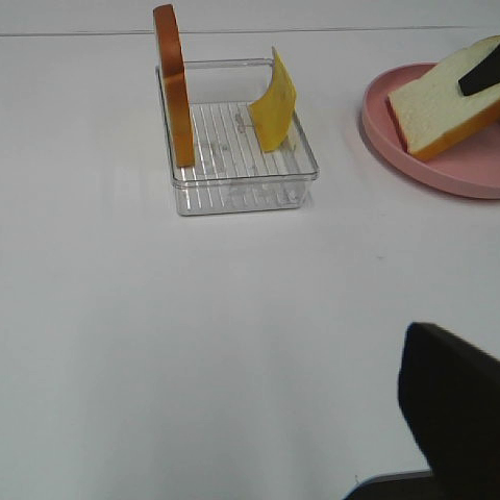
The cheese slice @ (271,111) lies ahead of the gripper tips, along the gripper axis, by 43.7 cm.
